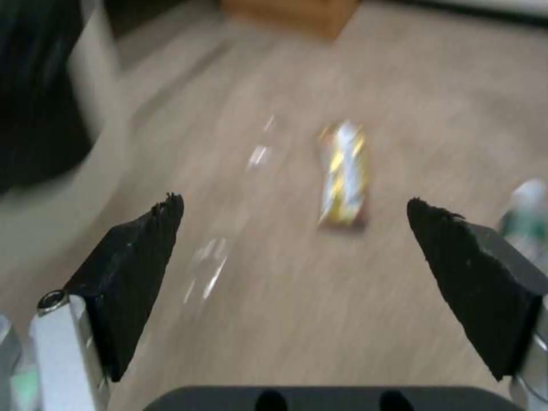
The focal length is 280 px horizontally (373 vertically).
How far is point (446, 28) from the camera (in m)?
0.84
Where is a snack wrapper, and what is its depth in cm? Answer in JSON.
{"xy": [344, 173], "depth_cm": 50.0}
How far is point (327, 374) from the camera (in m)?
0.32
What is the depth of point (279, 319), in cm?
35.5
